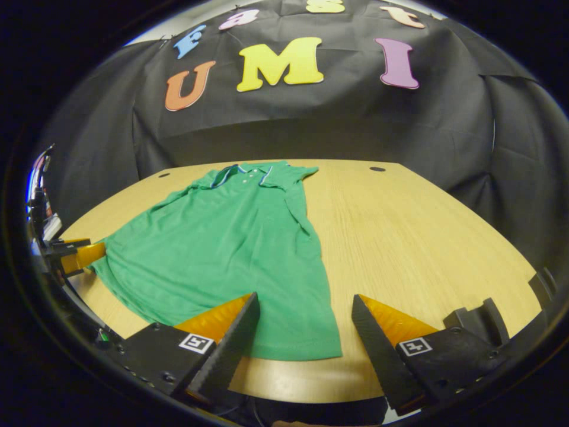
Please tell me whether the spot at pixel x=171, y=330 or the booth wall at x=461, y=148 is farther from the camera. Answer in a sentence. It's the booth wall at x=461, y=148.
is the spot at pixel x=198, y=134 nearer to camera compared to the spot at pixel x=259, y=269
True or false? False
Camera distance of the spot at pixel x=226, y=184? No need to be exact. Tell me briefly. Roughly 50 cm from the viewpoint.
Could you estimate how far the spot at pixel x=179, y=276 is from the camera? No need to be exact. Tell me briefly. Somewhere near 19 cm.
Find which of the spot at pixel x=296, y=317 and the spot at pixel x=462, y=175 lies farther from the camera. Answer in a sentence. The spot at pixel x=462, y=175 is more distant.
